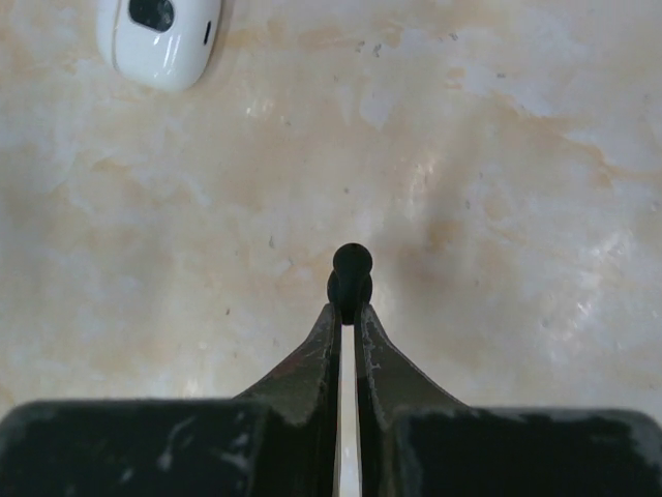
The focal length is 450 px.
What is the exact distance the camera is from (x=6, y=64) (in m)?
0.224

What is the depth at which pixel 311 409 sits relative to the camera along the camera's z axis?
2.68 inches

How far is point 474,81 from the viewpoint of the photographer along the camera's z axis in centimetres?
15.9

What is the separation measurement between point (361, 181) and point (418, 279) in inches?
1.78

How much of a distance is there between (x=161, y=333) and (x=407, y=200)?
138 mm

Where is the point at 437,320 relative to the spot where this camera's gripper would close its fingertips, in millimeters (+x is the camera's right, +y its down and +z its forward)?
(36, 8, 31)

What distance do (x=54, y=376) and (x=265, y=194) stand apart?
0.167 meters

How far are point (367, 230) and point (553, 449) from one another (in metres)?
0.153

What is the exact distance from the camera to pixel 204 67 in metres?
0.191

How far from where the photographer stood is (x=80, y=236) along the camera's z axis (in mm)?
230

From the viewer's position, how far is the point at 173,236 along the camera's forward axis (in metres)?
0.212

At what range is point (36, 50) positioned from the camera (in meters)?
0.217

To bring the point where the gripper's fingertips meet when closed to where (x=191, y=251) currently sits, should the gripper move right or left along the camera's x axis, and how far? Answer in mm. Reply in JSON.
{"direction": "left", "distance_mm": 70}

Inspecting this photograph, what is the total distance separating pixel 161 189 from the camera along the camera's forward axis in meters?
0.210

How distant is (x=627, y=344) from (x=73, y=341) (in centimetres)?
26.1

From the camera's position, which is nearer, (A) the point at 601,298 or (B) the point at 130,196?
(A) the point at 601,298

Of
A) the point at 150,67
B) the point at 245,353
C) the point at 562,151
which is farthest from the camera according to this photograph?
the point at 245,353

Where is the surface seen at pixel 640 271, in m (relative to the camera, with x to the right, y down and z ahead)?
(0.112, 0.008, 0.152)

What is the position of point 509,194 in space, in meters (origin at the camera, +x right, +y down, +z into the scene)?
(0.066, -0.020, 0.162)

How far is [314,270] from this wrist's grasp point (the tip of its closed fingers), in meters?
0.048

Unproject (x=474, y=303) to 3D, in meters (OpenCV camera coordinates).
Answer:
(0.057, 0.022, 0.174)

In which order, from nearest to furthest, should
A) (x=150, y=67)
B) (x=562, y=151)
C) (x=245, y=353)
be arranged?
(x=562, y=151) → (x=150, y=67) → (x=245, y=353)

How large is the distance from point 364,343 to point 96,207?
17.3 centimetres

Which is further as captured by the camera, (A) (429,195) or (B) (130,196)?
(B) (130,196)

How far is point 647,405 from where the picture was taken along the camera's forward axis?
0.159m

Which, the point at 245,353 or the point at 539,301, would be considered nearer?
the point at 539,301

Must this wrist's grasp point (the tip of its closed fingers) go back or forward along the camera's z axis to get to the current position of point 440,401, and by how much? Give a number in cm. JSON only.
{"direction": "back", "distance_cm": 7.6}
